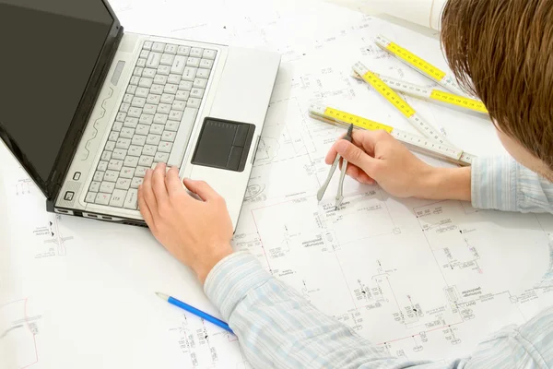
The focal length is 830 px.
The drafting compass has a depth from the camera of 1.20 meters.
Measured from the camera, the yellow folding ruler at (395, 132) is 1.25 meters away.
The camera depth at the laptop keyboard is 1.22 meters.
